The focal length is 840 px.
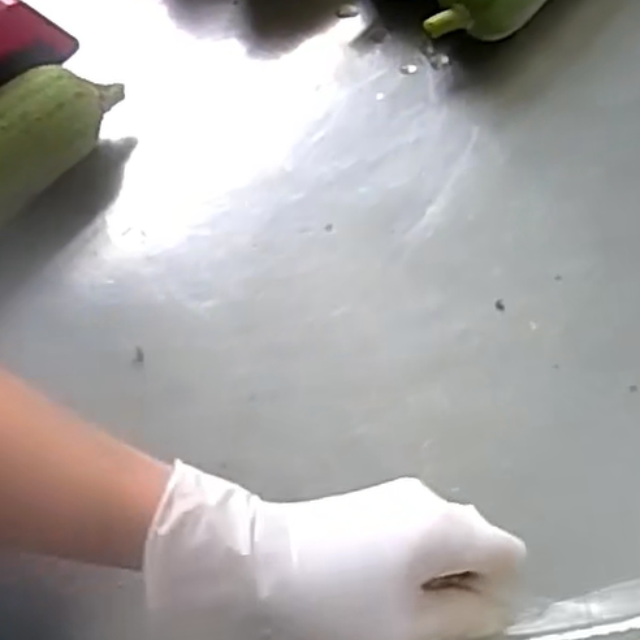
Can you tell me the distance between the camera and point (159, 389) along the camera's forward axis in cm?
47.1

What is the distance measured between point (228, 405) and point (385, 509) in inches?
5.32

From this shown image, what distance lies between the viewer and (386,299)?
479 millimetres

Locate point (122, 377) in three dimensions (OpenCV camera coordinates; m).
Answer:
(-0.109, 0.031, 0.473)

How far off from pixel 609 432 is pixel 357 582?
174 millimetres

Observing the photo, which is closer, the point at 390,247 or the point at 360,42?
the point at 390,247

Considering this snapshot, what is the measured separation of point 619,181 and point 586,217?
0.036 meters

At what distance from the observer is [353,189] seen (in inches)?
20.06

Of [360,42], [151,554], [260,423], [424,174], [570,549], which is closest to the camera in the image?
[151,554]

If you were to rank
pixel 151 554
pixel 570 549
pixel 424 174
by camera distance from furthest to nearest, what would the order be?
pixel 424 174, pixel 570 549, pixel 151 554

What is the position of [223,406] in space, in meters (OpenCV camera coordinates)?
(-0.052, 0.046, 0.466)

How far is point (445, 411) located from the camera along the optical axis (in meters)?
0.452

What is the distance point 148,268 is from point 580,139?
280mm

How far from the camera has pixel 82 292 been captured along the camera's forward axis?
0.493 metres

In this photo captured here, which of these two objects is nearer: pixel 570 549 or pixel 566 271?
pixel 570 549

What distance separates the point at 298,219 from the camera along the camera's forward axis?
20.04 inches

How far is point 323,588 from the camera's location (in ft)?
1.099

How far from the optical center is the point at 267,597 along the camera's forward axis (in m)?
0.332

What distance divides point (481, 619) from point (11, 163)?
35.3 cm

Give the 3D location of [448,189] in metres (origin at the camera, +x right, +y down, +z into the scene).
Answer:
(0.079, -0.081, 0.505)

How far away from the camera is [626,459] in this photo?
0.430 m

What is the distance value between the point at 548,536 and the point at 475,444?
57 millimetres

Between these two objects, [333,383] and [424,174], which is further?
[424,174]
